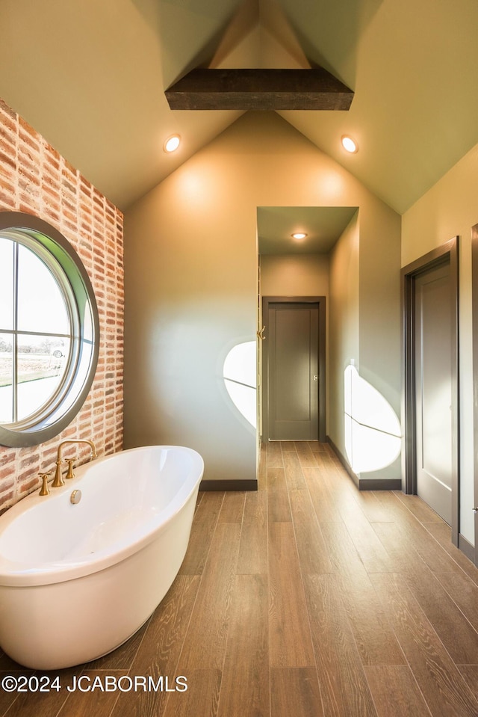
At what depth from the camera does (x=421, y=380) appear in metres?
3.19

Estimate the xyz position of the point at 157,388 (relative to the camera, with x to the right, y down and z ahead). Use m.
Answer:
(-0.75, 0.28, 3.40)

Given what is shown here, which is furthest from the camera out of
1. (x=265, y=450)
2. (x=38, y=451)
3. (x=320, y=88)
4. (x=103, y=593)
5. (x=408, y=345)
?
(x=265, y=450)

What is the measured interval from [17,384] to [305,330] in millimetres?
3785

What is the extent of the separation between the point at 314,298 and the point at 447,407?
2.59 metres

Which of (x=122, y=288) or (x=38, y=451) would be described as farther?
(x=122, y=288)

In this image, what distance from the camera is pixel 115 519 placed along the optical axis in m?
2.43

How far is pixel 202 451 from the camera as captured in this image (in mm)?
3416

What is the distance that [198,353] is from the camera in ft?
11.2

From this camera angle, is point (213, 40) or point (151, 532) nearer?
point (151, 532)

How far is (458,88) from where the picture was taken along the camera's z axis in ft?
6.75

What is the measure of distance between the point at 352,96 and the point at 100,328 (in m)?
2.49

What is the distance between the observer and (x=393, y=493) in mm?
3326

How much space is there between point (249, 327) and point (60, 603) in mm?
2506

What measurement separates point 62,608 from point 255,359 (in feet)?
7.96

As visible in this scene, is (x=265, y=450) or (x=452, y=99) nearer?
(x=452, y=99)

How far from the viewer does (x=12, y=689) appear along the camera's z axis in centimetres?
142

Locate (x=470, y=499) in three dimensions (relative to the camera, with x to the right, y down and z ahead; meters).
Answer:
(1.46, 0.88, 2.31)

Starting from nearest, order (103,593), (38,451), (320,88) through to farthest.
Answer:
(103,593), (38,451), (320,88)

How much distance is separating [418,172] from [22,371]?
311cm

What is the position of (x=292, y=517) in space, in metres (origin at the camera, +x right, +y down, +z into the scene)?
(0.41, 1.23, 2.83)

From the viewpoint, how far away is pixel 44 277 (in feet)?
8.01

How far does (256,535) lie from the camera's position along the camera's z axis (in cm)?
256
